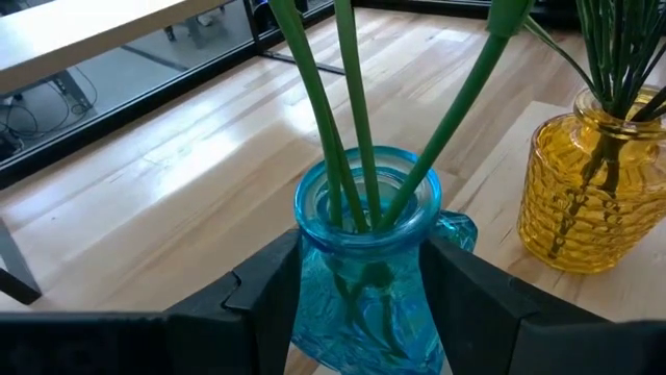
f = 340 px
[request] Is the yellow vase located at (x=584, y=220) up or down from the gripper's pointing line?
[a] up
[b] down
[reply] [b] down
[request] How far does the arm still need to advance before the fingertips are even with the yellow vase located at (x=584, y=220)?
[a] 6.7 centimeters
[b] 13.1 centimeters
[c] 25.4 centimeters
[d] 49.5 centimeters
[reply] [a] 6.7 centimeters
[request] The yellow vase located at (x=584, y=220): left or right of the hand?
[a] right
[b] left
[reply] [a] right
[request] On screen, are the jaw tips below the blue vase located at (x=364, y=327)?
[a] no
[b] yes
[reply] [a] no
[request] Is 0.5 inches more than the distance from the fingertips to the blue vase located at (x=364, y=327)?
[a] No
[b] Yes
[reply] [a] No
